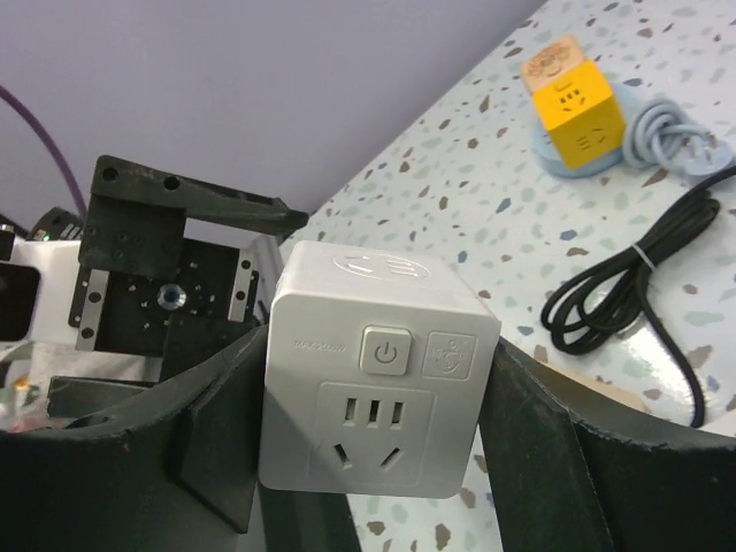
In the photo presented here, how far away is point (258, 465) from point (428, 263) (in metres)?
0.08

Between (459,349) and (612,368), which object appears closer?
(459,349)

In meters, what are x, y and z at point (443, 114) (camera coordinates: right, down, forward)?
(0.095, -0.242, 0.649)

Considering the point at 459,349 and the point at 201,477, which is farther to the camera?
the point at 459,349

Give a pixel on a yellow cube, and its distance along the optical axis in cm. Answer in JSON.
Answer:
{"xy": [581, 115], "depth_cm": 38.3}

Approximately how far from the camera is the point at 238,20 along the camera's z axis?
22.48 inches

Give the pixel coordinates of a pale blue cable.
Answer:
(673, 120)

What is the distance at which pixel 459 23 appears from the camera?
65.7 centimetres

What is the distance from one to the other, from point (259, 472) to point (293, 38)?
2.042 feet

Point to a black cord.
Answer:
(644,288)

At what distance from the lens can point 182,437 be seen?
0.08 meters

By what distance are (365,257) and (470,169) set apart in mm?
449

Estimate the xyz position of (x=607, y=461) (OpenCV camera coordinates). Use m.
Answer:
(0.031, 0.024, 0.061)

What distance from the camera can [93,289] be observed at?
0.24 m

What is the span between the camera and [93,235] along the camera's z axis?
0.786 feet

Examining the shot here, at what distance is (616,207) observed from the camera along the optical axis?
0.42 meters

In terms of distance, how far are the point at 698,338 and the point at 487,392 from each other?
0.960 ft

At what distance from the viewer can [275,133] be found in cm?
67.9

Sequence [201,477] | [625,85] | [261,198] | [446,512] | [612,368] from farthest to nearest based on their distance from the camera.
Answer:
[625,85] > [446,512] > [612,368] > [261,198] > [201,477]

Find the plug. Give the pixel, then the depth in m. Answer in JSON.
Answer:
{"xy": [380, 368], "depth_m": 0.112}

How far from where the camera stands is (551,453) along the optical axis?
3.16 inches
